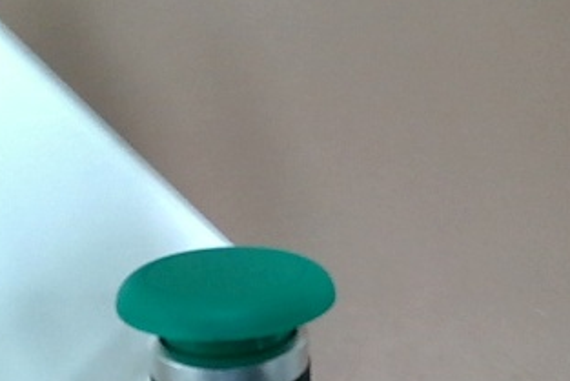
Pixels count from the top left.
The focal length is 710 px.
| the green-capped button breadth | 3.8 cm |
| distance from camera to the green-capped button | 12.1 cm |
